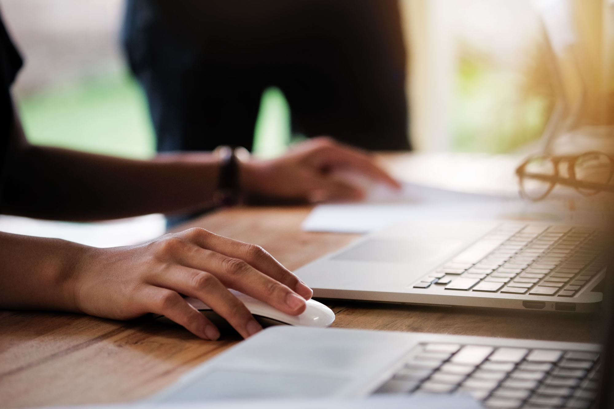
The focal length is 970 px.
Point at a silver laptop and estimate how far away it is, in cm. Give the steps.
Position in the image: (466, 266)
Edges: (294, 271), (604, 264)
Span in the image = sqrt((604 - 294)^2 + (271 - 264)^2) = 310 px
Physical span ≈ 21.1 cm
Distance = focal length * physical span / span in the image = 970 * 21.1 / 310 = 66.0 cm
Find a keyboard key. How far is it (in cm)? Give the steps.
Position in the image: (471, 355)
Edges: (450, 360), (493, 348)
Span in the image = sqrt((493 - 450)^2 + (360 - 348)^2) = 45 px
Physical span ≈ 2.3 cm
Distance = focal length * physical span / span in the image = 970 * 2.3 / 45 = 49.6 cm
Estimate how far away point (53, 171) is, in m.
0.958
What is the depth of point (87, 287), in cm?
60.6
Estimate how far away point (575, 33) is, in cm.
105.3
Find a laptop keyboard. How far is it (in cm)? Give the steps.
Position in the image: (501, 374)
Edges: (385, 382), (597, 380)
Span in the image = sqrt((597 - 385)^2 + (382 - 380)^2) = 212 px
Physical span ≈ 10.5 cm
Distance = focal length * physical span / span in the image = 970 * 10.5 / 212 = 48.0 cm
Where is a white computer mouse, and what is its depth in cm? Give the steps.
Position in the image: (270, 313)
Edges: (155, 317), (333, 317)
Span in the image = 333 - 155 = 178 px
Physical span ≈ 10.4 cm
Distance = focal length * physical span / span in the image = 970 * 10.4 / 178 = 56.7 cm
